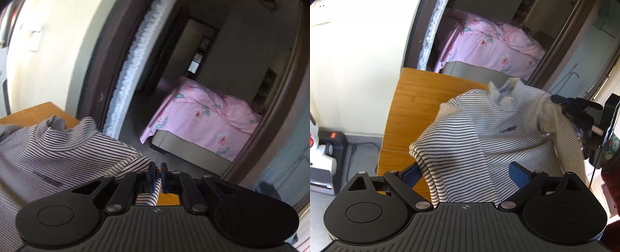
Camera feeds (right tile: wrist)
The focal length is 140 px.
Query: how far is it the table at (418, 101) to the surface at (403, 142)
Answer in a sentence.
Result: The direct distance between the table at (418, 101) and the surface at (403, 142) works out to 109 mm.
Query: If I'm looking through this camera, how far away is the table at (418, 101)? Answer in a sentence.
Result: Along the camera's viewing axis, the table at (418, 101) is 291 mm out.
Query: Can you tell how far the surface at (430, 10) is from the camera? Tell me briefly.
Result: The surface at (430, 10) sits 391 mm from the camera.
